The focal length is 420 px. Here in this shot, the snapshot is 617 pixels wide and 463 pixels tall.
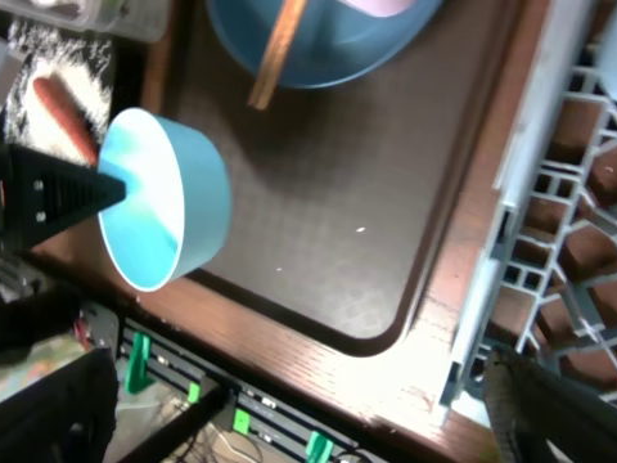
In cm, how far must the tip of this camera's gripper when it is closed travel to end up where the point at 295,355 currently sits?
33.0

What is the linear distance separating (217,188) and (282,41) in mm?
131

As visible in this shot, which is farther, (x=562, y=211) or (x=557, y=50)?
(x=562, y=211)

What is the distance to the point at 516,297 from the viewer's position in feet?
1.031

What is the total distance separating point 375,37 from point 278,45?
7.8cm

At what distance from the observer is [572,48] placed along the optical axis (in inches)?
8.31

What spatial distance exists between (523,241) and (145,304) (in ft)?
1.338

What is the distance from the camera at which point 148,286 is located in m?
0.281

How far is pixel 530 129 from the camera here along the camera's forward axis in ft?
0.693

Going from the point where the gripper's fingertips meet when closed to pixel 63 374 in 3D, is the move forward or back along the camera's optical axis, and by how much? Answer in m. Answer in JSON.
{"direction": "back", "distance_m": 0.020}

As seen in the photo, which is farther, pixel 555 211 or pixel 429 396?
pixel 429 396

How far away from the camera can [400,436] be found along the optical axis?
377mm

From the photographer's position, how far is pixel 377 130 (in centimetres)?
34.2

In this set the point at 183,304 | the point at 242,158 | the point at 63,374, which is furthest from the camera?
the point at 183,304

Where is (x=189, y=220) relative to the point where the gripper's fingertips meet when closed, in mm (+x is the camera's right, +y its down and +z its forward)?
(-64, -41, 143)

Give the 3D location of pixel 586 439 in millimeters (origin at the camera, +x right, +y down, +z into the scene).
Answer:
(43, 32, 65)

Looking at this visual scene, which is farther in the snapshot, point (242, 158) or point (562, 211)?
point (242, 158)

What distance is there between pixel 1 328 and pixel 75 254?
13.2cm

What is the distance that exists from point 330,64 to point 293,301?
21.4 cm

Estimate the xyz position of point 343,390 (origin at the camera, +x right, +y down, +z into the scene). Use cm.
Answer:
(3.3, 15.0, 39.6)

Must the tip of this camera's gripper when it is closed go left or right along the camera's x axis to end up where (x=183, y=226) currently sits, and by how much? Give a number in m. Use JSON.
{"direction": "left", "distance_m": 0.067}

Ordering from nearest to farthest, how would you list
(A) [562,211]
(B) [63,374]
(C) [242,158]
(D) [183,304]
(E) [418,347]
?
1. (B) [63,374]
2. (A) [562,211]
3. (E) [418,347]
4. (C) [242,158]
5. (D) [183,304]

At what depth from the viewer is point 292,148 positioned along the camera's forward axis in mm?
377

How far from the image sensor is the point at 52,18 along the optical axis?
0.370 metres

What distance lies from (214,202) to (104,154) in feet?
0.353

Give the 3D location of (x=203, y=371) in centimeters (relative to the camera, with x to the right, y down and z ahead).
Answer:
(-11.3, 15.0, 44.5)

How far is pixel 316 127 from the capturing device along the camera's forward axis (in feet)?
1.197
